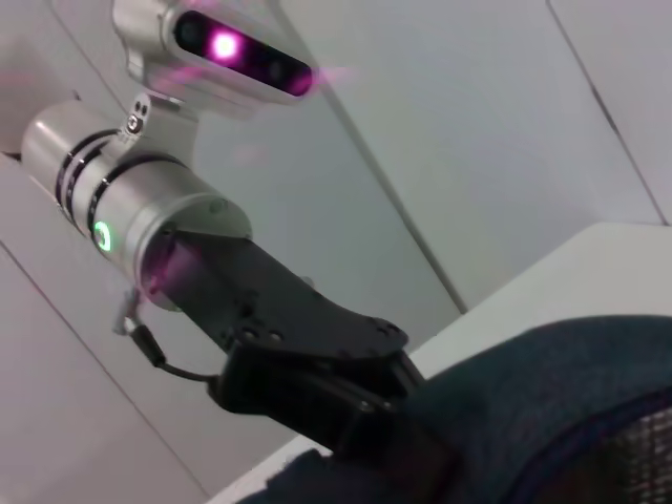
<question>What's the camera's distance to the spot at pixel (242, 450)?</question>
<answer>1.48m</answer>
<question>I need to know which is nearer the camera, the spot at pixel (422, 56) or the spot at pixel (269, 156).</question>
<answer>The spot at pixel (422, 56)</answer>
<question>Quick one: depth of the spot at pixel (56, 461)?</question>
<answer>1.43m</answer>
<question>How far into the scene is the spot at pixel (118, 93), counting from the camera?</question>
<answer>1.32m</answer>
